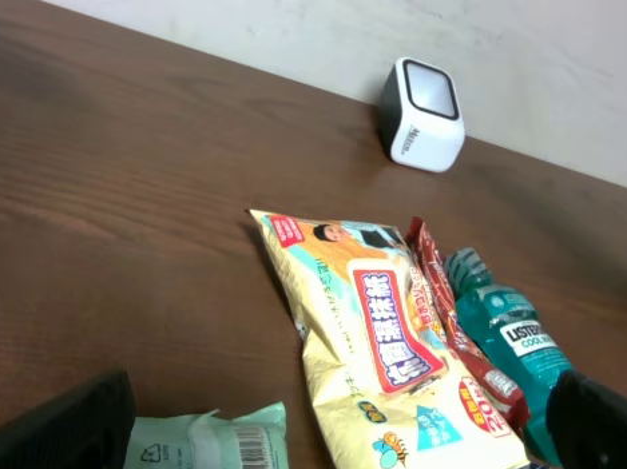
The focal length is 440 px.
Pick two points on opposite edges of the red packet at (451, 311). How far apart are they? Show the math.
Physical span: about 15.9 cm
Endpoints: (407, 234), (519, 428)
Span in pixels = sqrt((519 - 407)^2 + (428 - 234)^2) = 224 px
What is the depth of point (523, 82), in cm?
61.7
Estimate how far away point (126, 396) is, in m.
0.094
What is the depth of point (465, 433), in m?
0.238
